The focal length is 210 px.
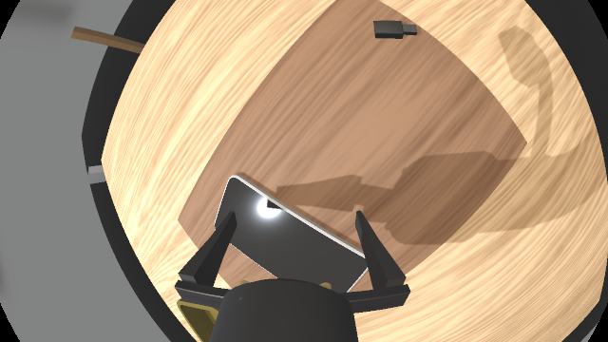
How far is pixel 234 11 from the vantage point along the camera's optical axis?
0.598 ft

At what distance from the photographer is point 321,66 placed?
0.158 metres

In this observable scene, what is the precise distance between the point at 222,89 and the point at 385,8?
0.589 feet

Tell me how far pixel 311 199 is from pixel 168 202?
0.213 metres

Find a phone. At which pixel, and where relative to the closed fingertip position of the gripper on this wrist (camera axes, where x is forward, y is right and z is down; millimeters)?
(288, 239), offset (20, -7, 24)

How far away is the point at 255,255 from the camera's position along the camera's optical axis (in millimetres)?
192

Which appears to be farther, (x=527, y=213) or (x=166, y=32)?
(x=166, y=32)

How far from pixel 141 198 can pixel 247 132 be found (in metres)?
0.263

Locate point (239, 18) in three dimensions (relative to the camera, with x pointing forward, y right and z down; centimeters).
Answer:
(18.1, -7.2, -17.2)

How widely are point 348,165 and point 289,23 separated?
5.80 inches

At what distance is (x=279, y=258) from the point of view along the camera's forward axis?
18.3cm

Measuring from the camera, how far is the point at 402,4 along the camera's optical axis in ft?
0.418

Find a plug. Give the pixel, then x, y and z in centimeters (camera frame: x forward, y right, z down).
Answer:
(393, 29), at (12.6, 7.1, -11.2)

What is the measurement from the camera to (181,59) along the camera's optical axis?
0.706 ft

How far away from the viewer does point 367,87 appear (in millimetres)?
149

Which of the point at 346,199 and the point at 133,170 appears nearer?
the point at 346,199

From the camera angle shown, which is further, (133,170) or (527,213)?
(133,170)

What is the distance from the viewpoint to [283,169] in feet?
0.590

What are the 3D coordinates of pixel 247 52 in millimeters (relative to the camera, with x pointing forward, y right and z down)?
(182, -58, -121)
